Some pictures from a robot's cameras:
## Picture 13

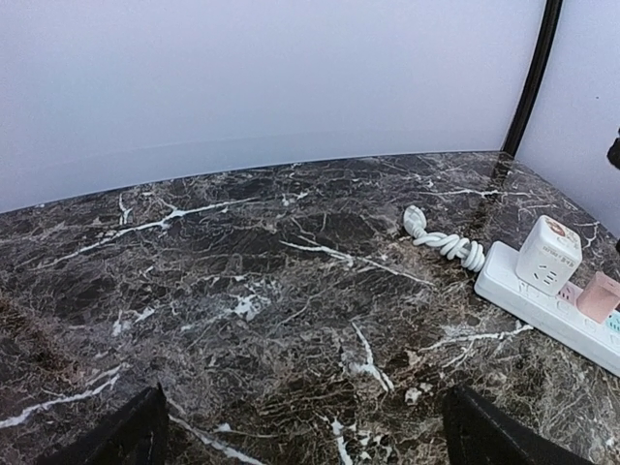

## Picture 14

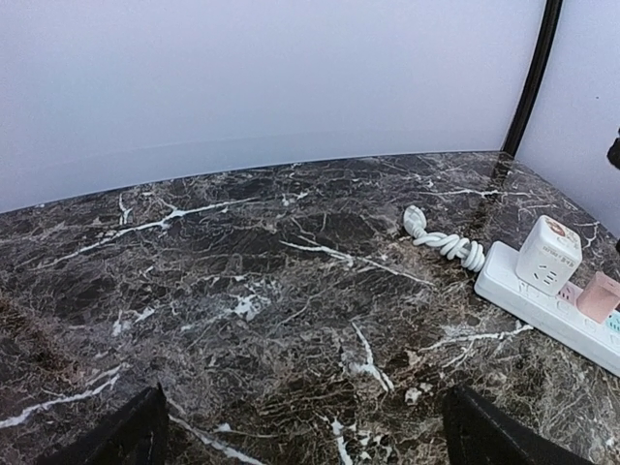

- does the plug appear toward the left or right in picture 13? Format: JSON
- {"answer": "right"}
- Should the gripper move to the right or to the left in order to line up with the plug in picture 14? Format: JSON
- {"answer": "right"}
